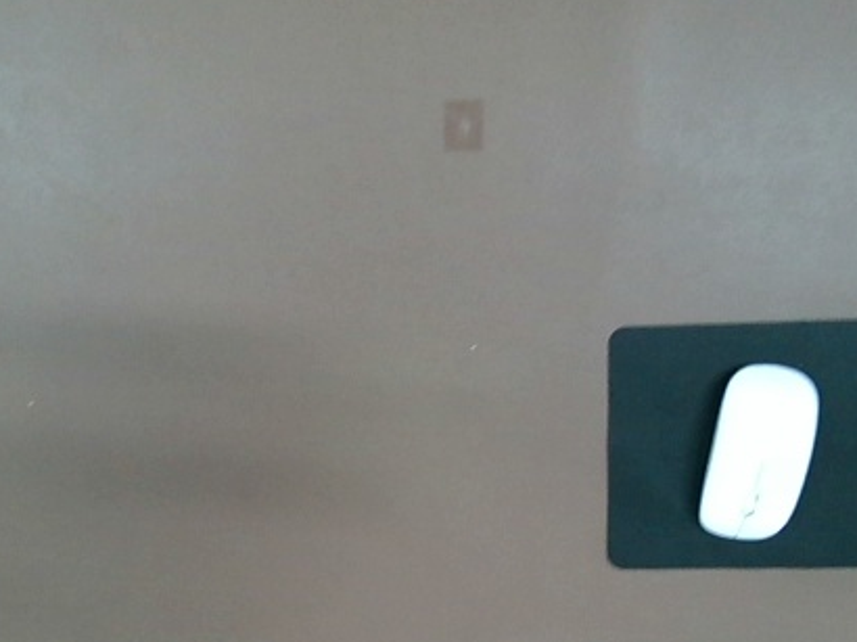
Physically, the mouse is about 11.2 cm in length.
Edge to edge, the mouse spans 5.9 cm.
